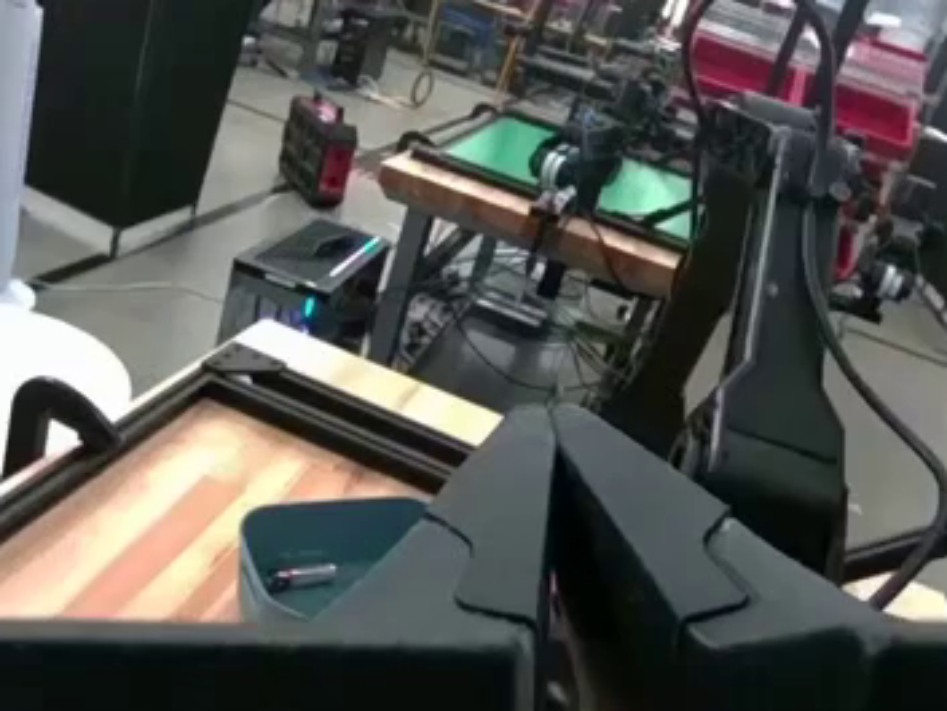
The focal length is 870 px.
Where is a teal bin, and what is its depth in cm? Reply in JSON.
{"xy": [315, 543], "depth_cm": 62.2}
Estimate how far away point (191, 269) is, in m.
3.169
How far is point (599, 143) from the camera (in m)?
1.820
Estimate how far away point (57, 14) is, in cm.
301.6
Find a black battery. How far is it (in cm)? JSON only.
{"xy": [320, 140], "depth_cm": 400.8}
